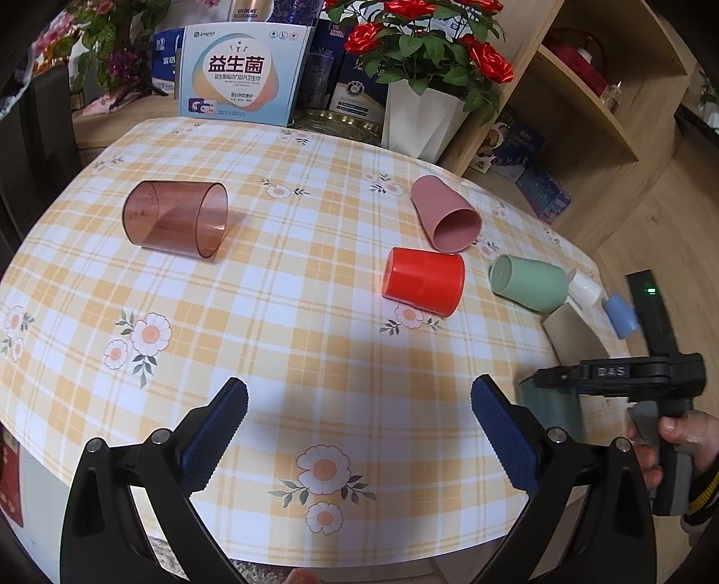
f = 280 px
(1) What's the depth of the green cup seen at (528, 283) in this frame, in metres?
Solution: around 0.303 m
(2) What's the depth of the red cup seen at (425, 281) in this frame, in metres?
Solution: around 0.241 m
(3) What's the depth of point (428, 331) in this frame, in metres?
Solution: around 0.270 m
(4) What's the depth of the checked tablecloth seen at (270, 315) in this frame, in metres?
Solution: around 0.228 m
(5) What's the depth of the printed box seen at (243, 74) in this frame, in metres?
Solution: around 0.384 m
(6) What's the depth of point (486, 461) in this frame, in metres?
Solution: around 0.206 m
